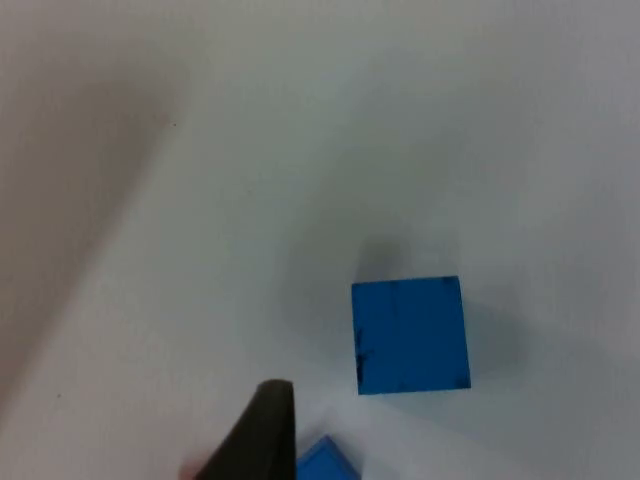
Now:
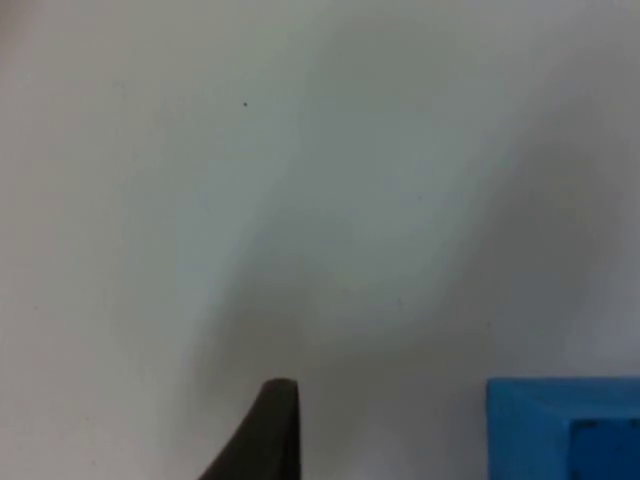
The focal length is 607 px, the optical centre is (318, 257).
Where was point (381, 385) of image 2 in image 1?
[312, 295]
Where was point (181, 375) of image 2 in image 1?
[230, 296]
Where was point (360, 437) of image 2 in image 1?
[304, 317]
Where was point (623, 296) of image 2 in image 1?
[408, 254]
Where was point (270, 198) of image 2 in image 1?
[263, 222]
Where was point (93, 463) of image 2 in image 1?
[195, 334]
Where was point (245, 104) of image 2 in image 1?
[251, 183]
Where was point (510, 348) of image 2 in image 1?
[364, 277]
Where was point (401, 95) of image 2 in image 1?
[316, 177]
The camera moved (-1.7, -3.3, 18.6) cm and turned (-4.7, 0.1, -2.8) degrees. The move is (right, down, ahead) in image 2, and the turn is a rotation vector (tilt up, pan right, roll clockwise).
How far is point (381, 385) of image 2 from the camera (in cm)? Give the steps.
In image 1: (312, 295)
Lens distortion: small
With the camera's turn undone = (312, 295) rotated by (4.7, -0.1, 2.8) degrees = (310, 245)
Disparity in y = 245 - 385 = -140 px
Pixels from centre = 245 - 257 = -12 px
Depth = (focal length · move down - pixels from centre · move ahead) / disparity = (607 · (-3.3) - (-12) · 18.6) / (-140) = (-2003.1 - (-223.2)) / (-140) = -1779.9 / (-140) = 12.7 cm
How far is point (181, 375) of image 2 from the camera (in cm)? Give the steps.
In image 1: (230, 296)
Lens distortion: small
With the camera's turn undone = (230, 296) rotated by (4.7, -0.1, 2.8) degrees = (228, 242)
Disparity in y = 242 - 375 = -133 px
Pixels from centre = 242 - 257 = -15 px
Depth = (focal length · move down - pixels from centre · move ahead) / disparity = (607 · (-3.3) - (-15) · 18.6) / (-133) = (-2003.1 - (-279)) / (-133) = -1724.1 / (-133) = 13.0 cm
